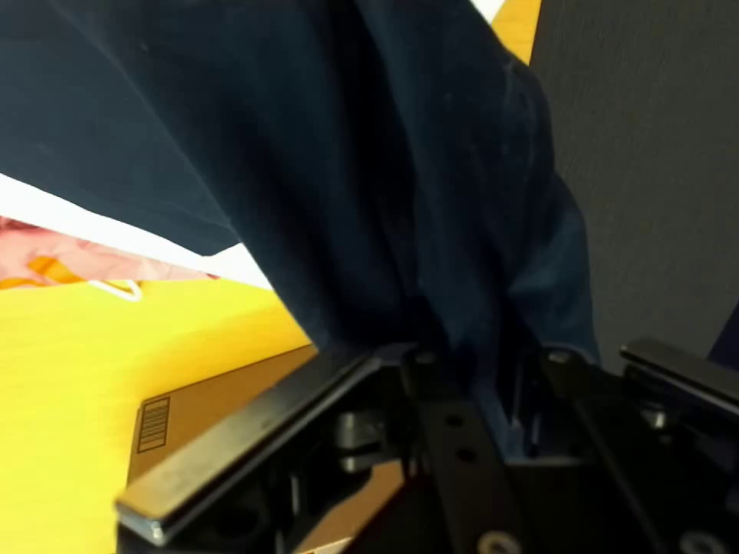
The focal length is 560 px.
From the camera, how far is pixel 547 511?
8.5 cm

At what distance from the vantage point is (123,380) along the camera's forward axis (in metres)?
0.732

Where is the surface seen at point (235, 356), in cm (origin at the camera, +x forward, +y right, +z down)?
(74.1, -17.5, 10.5)

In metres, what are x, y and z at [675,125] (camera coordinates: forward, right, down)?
(1.497, 0.809, -0.403)

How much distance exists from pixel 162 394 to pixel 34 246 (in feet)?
1.001

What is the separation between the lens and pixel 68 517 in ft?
2.961

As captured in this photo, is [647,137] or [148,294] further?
[647,137]

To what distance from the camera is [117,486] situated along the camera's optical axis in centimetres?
87.2

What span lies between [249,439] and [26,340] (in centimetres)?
68.0

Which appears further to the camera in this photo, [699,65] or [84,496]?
[699,65]

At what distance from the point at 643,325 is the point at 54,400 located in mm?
1885

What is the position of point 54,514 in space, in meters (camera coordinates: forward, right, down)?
(0.890, -0.497, 0.375)

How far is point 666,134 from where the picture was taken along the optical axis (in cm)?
151.0

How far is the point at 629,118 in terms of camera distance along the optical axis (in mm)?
1462

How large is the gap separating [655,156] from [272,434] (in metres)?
1.694

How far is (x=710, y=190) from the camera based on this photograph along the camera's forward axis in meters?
1.660

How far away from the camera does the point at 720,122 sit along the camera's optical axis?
151.8cm

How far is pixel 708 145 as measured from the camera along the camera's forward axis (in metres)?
1.559

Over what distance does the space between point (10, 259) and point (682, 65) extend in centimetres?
149.7

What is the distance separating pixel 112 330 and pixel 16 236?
204 millimetres

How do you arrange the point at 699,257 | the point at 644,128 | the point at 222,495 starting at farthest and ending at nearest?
the point at 699,257 > the point at 644,128 > the point at 222,495

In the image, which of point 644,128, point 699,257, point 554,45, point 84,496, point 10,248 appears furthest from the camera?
point 699,257

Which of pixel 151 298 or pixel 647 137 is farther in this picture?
pixel 647 137
